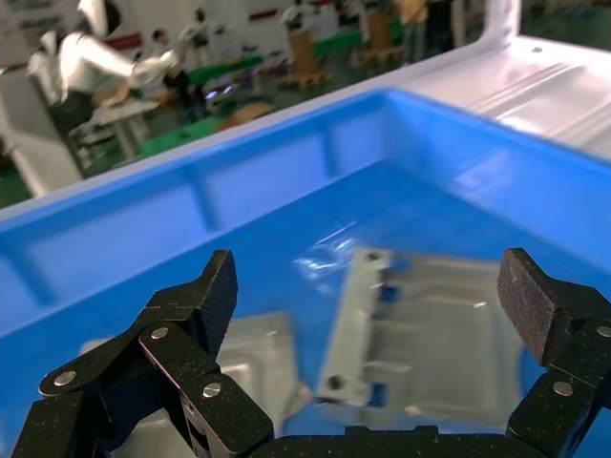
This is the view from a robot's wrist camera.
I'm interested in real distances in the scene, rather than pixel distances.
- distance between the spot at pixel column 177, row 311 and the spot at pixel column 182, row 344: 1.8 cm
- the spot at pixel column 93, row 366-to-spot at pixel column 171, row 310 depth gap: 2.0 cm
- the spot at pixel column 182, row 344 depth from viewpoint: 10.2 cm
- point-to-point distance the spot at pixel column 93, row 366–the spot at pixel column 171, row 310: 2.5 cm
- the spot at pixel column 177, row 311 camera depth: 11.7 cm
